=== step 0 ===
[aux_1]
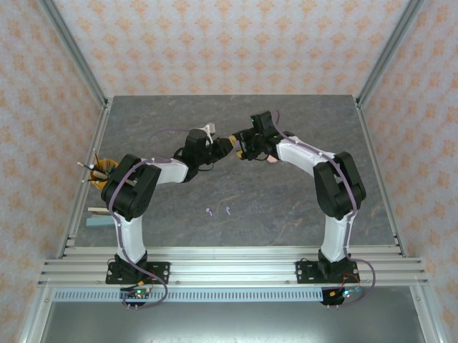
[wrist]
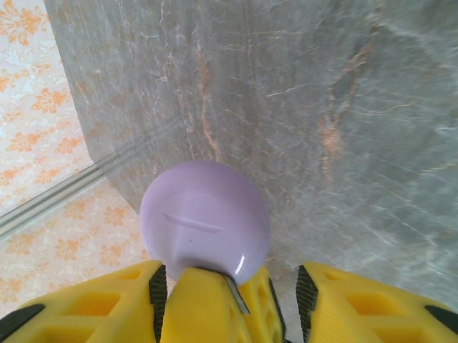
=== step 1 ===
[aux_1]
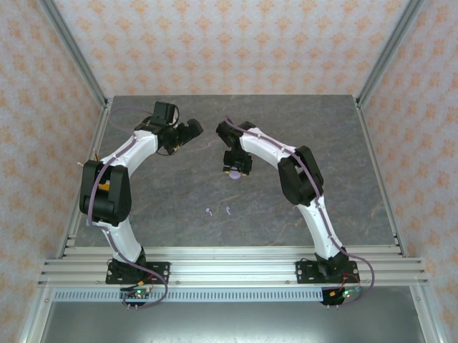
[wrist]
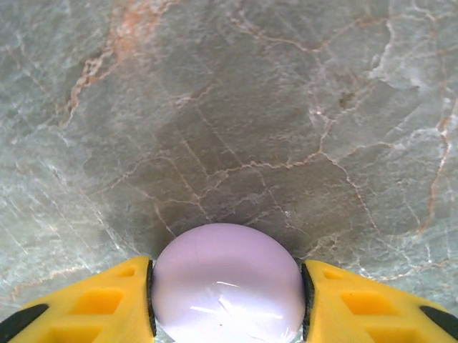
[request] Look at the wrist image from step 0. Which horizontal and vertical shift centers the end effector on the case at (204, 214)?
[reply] 0.010 metres to the left; 0.016 metres up
